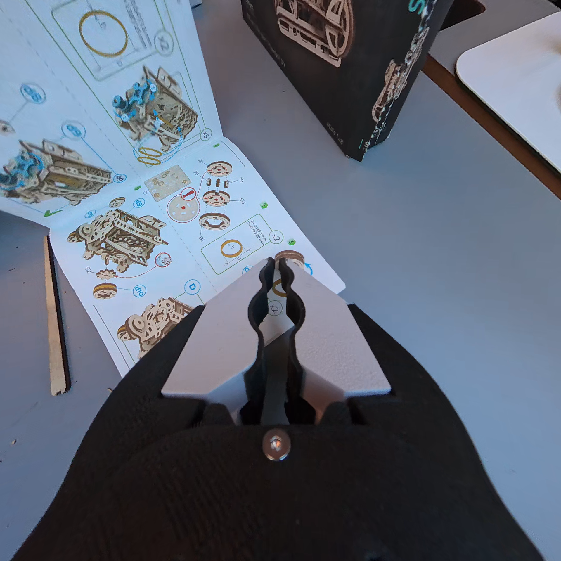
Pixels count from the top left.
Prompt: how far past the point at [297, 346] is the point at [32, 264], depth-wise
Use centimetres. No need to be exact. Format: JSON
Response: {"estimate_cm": 8}

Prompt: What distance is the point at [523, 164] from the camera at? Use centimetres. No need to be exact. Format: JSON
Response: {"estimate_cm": 18}

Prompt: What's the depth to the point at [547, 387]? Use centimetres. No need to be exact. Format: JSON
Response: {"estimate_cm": 14}

